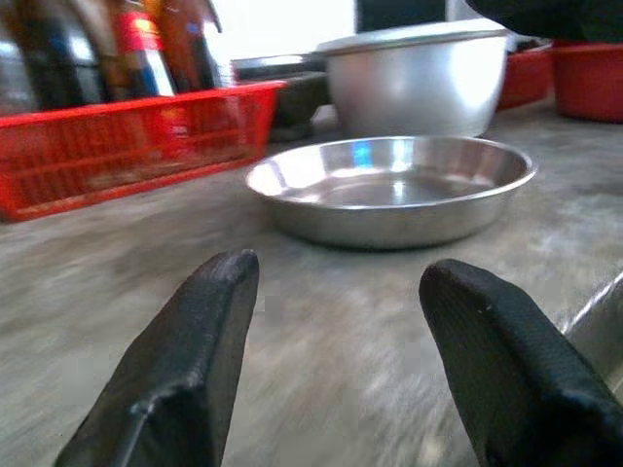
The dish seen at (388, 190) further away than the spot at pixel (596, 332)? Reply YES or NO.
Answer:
YES
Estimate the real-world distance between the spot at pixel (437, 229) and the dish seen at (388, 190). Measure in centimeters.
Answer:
10.3 centimeters
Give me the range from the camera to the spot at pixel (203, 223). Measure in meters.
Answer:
0.293 meters
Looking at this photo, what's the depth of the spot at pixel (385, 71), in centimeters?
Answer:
39.4 centimeters
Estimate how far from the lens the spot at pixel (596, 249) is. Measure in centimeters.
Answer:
20.6 centimeters
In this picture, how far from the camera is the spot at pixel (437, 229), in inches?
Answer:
8.1 inches
